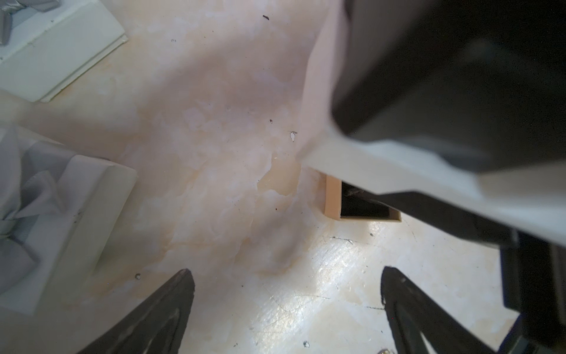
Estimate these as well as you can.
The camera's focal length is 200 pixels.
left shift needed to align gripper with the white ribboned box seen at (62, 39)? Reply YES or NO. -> YES
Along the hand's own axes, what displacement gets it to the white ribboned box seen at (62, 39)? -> 137 mm left; 99 mm up; 79 mm forward
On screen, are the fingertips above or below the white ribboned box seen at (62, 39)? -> below
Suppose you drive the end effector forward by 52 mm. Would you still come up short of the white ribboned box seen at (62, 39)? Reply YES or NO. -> YES
